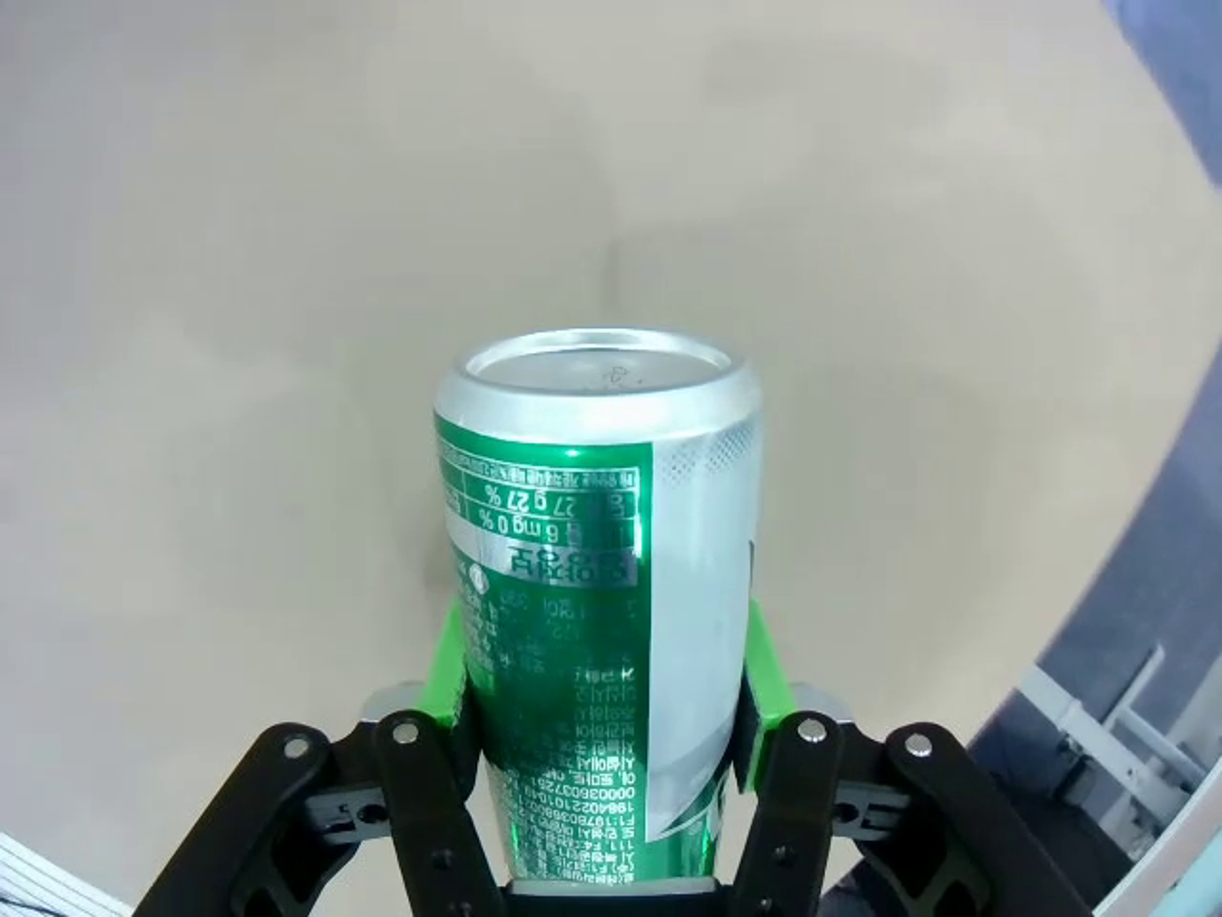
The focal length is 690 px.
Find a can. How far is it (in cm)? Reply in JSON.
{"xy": [600, 447], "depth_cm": 9.0}
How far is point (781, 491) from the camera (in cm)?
22.1
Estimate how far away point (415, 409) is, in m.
0.19
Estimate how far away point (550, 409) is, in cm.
9.0
